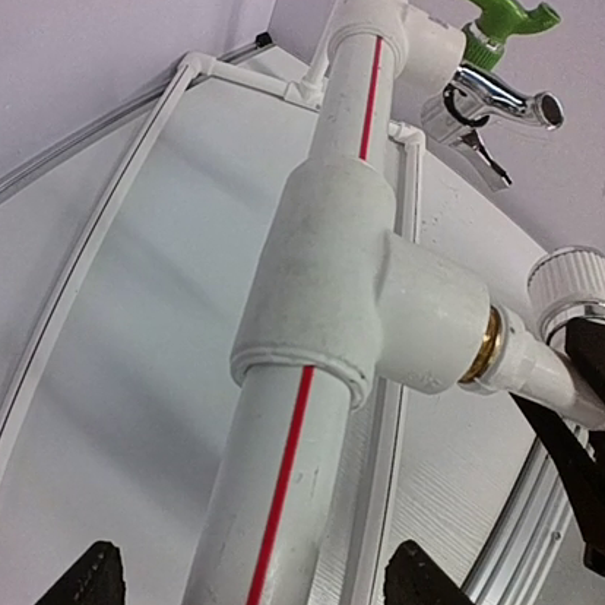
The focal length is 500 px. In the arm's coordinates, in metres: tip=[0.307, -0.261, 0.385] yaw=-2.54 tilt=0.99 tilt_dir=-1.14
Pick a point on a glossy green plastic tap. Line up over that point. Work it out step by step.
Glossy green plastic tap: pixel (501, 19)
Where the gripper would land: (262, 564)
Error right in the image ≈ 0.183 m
Error up in the image ≈ 0.333 m
Image right, in the arm's axes = (cos(yaw), sin(yaw)) = (cos(-2.54), sin(-2.54)) = (-0.824, -0.566)
Image up, in the arm's axes = (-sin(yaw), cos(yaw)) = (0.566, -0.824)
Move = error right * image right + error up * image up = 0.183 * (-0.824, -0.566) + 0.333 * (0.566, -0.824) = (0.038, -0.378) m
Target = tip + move = (0.307, -0.261) + (0.038, -0.378) = (0.345, -0.639) m
Distance to move = sqrt(0.038^2 + (-0.378)^2) = 0.380 m
Lined up before the move (within 0.02 m)? 0.380 >= 0.02, so no
